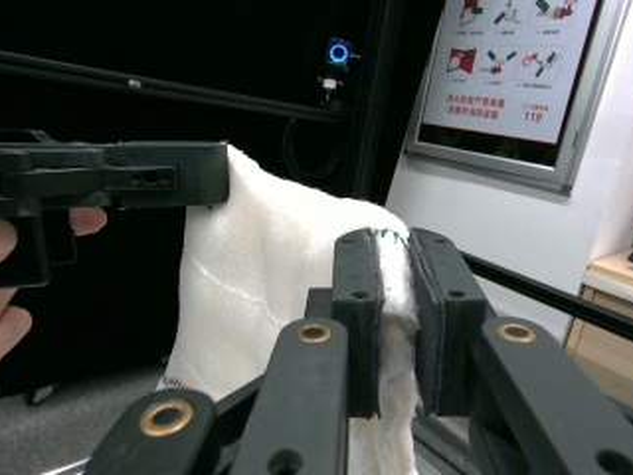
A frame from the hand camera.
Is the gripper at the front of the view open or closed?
It is closed on the white fabric, with its jaws pinching it.
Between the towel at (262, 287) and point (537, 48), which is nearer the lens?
towel at (262, 287)
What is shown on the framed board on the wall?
It has small red and black illustrations with red writing and the number 119.
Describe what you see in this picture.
Two black grippers, one with a person's fingers visible beside it, hold a piece of white fabric between them in a room with a dark backdrop and a framed sign on a white wall.
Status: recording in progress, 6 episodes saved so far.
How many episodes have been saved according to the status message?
6 episodes
